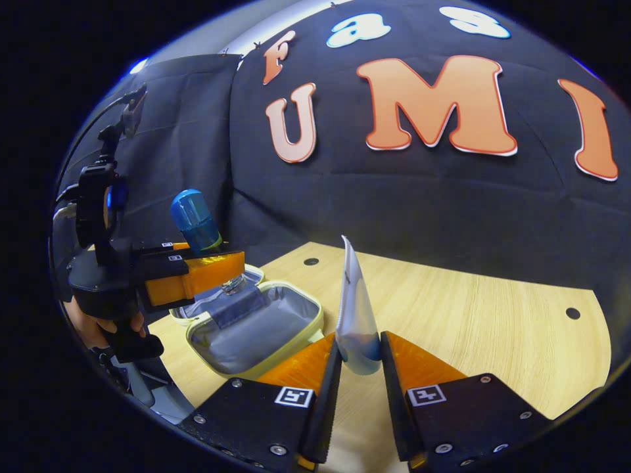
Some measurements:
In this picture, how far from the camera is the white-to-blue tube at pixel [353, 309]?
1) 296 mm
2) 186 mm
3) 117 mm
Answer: 3) 117 mm
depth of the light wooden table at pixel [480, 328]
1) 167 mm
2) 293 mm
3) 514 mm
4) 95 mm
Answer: 2) 293 mm
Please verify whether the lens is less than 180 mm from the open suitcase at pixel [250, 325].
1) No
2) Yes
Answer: 1) No
